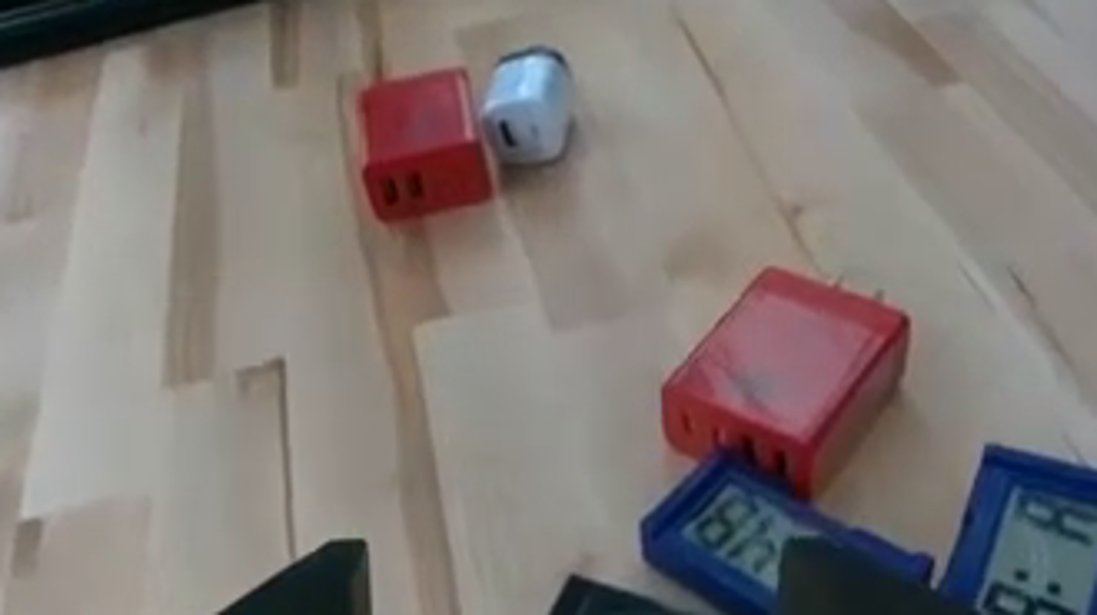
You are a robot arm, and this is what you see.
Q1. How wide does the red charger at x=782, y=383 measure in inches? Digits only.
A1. 2.0

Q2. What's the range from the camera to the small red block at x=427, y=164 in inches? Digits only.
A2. 15.4

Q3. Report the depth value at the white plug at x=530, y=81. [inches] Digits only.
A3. 15.8

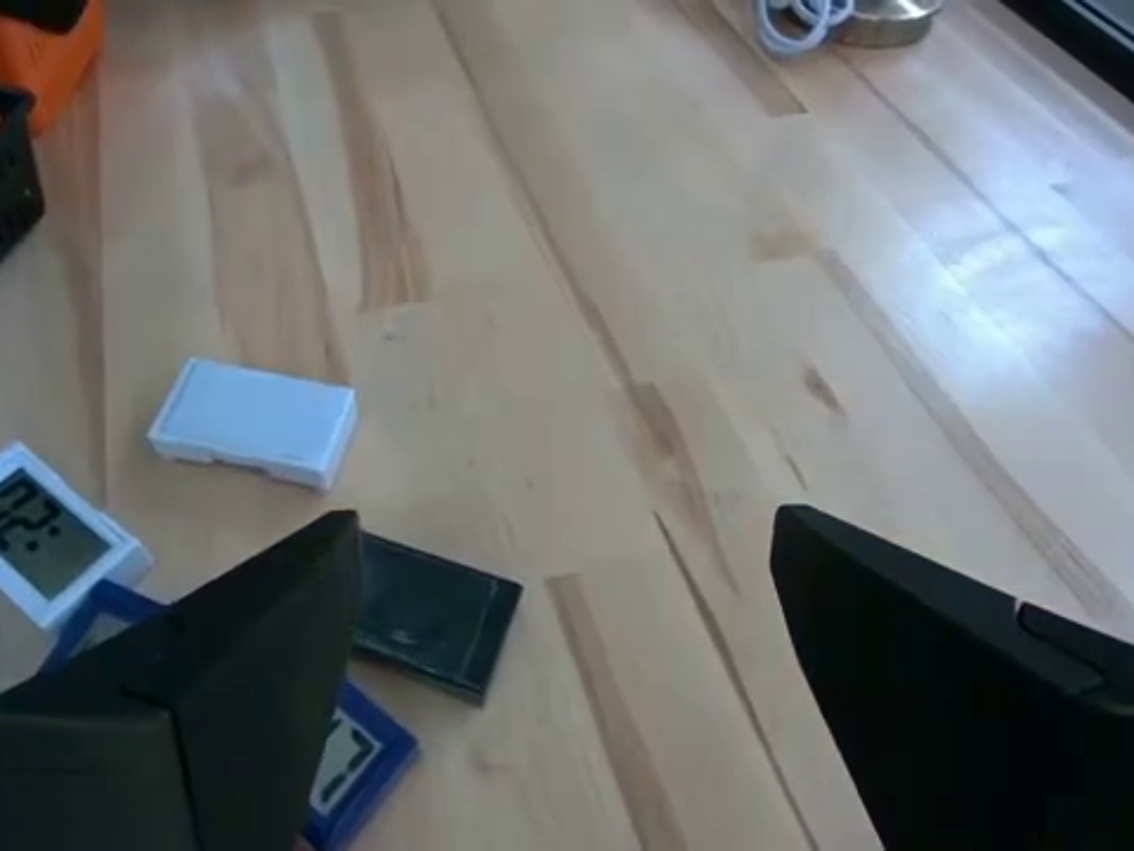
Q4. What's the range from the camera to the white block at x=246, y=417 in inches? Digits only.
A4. 10.2

